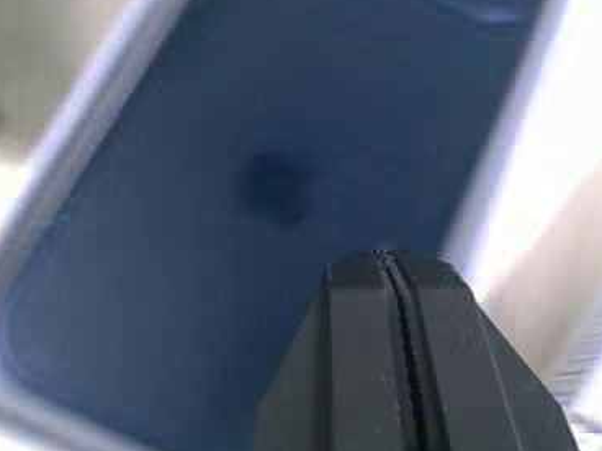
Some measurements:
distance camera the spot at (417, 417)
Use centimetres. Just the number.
6
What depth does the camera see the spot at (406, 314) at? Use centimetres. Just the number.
7
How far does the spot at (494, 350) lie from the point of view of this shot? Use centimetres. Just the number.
7
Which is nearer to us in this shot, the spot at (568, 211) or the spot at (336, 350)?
spot at (336, 350)
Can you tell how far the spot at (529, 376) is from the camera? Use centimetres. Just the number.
7
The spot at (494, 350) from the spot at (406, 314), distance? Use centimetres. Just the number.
1
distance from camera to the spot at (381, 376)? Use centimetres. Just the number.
6
